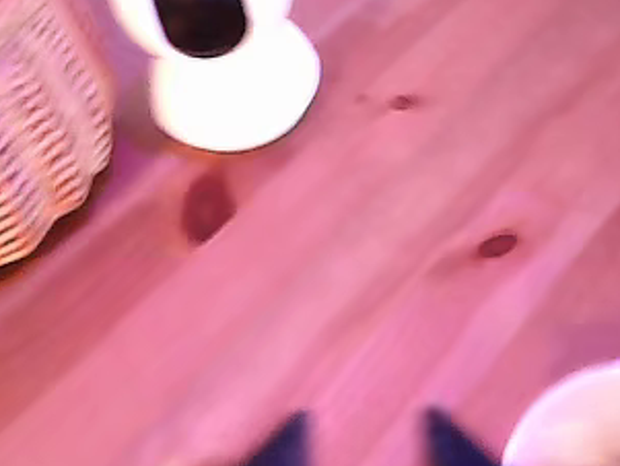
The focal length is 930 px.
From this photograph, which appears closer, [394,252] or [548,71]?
[394,252]

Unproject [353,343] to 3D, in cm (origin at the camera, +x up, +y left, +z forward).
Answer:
(-4.3, -1.7, 36.7)

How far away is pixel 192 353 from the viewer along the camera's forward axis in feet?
1.233

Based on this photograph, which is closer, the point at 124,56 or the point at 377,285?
the point at 377,285

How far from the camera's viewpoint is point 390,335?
36.7cm

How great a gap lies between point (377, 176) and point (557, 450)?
0.185m

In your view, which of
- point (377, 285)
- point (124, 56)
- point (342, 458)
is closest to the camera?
point (342, 458)

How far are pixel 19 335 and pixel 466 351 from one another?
185mm

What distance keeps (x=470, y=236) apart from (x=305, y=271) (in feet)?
0.232

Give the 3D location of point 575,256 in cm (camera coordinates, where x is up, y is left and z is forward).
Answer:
(-1.0, -10.7, 37.7)

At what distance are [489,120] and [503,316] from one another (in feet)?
0.354

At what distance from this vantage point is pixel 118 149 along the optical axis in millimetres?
457

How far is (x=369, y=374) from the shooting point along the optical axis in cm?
35.8

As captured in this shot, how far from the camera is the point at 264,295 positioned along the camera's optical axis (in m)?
0.388

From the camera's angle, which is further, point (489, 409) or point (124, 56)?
point (124, 56)

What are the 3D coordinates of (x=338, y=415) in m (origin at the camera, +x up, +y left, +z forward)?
(-0.068, -0.011, 0.348)

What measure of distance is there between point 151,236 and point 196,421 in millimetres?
98

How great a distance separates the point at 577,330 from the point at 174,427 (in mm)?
157

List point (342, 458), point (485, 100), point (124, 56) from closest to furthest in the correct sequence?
point (342, 458) < point (485, 100) < point (124, 56)

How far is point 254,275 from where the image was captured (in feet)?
1.298

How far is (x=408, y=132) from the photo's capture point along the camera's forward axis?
43.5cm

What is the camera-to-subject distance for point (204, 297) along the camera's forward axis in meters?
0.392

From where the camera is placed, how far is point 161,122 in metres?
0.452
